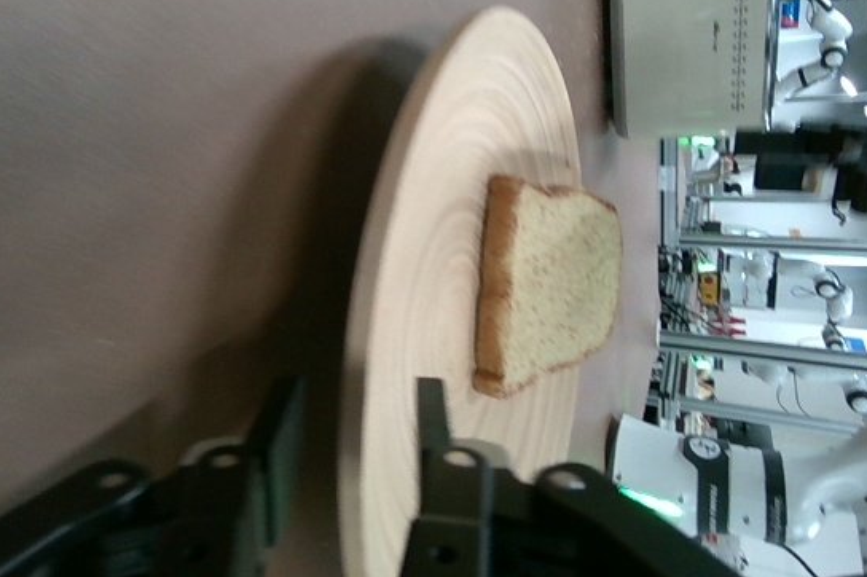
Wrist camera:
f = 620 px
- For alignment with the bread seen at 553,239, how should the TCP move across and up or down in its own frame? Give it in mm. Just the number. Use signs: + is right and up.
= [98, 26]
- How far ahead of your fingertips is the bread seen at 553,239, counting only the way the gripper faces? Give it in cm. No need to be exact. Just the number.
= 18
